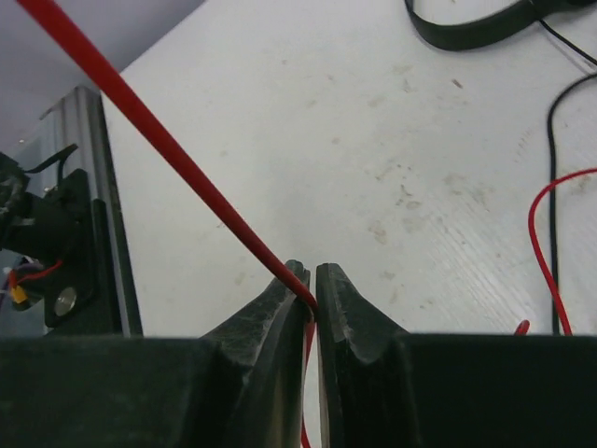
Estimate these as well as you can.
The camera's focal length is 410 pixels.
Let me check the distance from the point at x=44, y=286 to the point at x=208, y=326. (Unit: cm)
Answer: about 23.4cm
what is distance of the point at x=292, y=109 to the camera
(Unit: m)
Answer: about 0.399m
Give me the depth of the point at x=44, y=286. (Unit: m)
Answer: about 0.454m
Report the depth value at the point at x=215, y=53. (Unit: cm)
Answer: about 51.0cm
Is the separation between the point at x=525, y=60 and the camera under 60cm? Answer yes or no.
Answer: yes
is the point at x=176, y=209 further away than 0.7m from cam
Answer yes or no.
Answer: no
